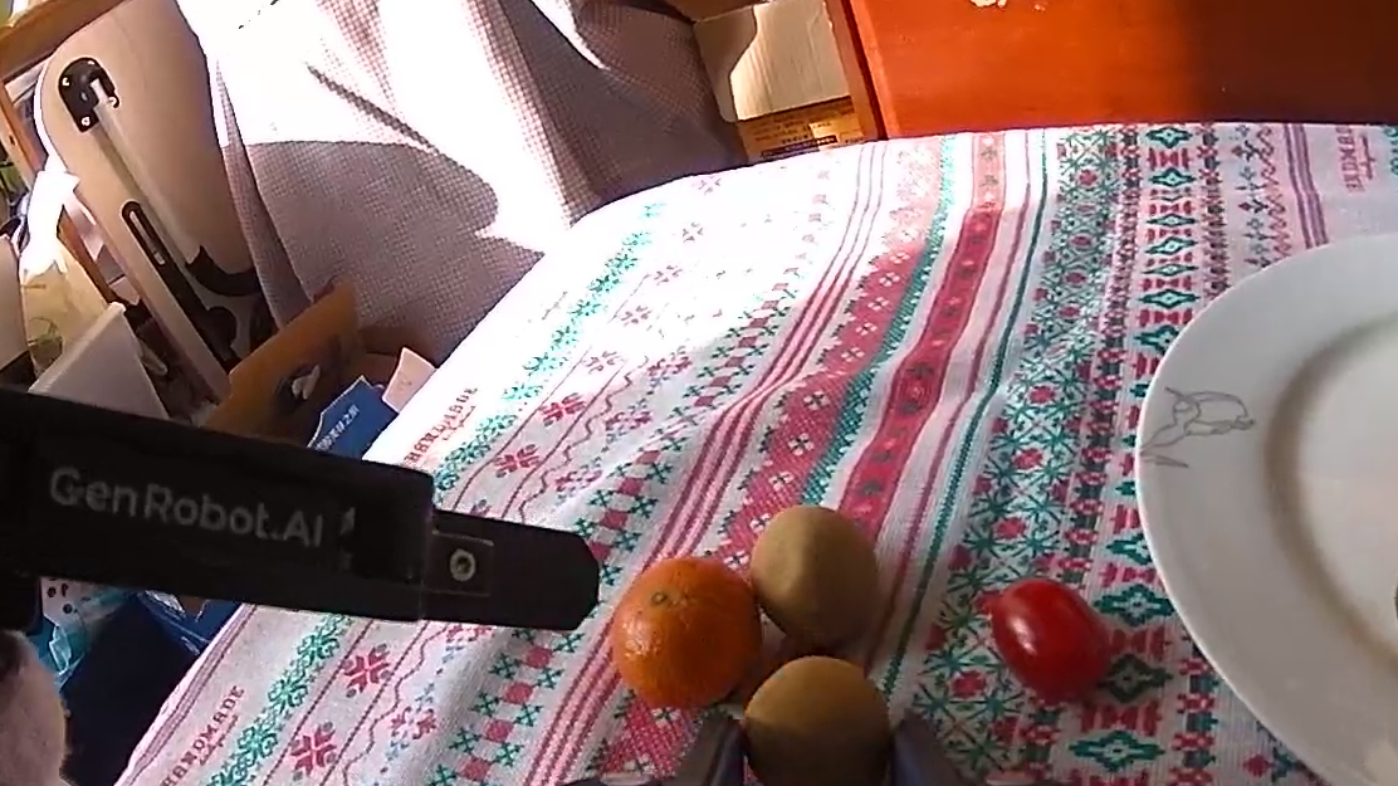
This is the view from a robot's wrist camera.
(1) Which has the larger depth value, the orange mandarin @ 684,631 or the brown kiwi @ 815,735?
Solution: the orange mandarin
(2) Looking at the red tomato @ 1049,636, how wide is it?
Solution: about 2.6 centimeters
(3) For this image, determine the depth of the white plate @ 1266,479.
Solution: about 18.7 centimeters
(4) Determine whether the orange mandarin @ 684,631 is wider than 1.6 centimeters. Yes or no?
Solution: yes
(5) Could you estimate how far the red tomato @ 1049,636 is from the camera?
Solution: about 17.2 centimeters
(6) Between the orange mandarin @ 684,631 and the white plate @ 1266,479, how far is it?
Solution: about 12.9 centimeters
